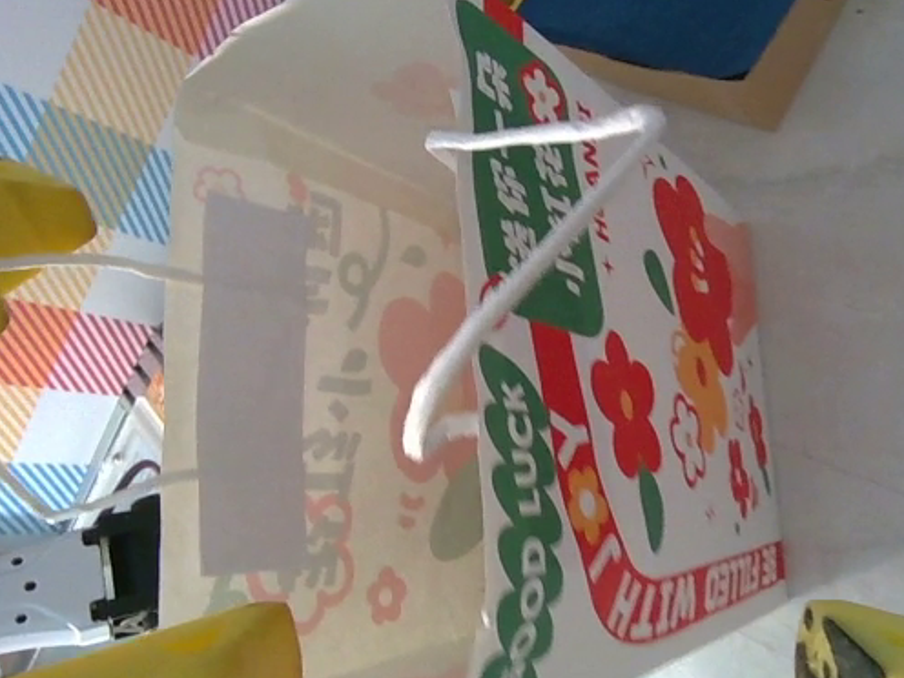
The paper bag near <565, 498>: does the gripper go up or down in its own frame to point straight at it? Go down.
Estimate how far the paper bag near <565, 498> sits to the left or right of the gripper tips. Approximately 0.6 centimeters right.
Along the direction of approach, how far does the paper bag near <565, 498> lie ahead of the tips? Looks like 8.6 centimeters.
